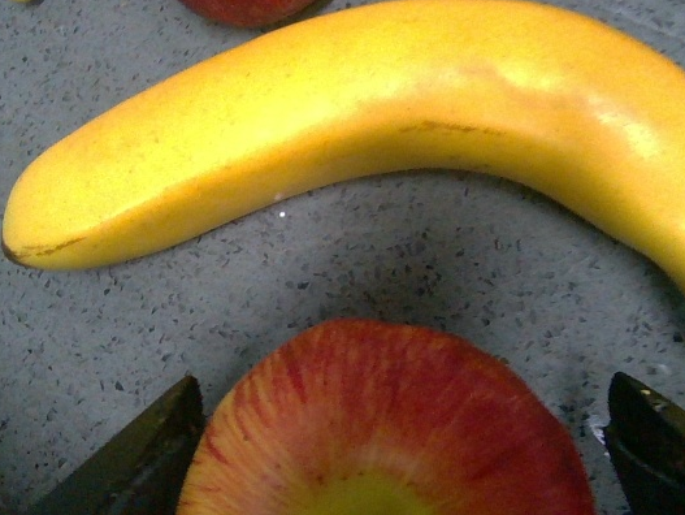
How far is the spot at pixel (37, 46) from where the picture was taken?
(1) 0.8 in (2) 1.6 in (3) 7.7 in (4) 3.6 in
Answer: (3) 7.7 in
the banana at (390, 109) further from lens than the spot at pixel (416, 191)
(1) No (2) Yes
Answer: (1) No
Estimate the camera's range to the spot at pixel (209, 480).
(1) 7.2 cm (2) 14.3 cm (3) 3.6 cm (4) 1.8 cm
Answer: (1) 7.2 cm
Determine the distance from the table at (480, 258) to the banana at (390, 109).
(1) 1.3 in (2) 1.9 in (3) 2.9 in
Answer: (2) 1.9 in
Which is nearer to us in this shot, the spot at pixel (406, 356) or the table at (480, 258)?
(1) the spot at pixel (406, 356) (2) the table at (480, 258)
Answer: (1) the spot at pixel (406, 356)
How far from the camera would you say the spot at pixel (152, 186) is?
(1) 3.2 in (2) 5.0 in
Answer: (2) 5.0 in
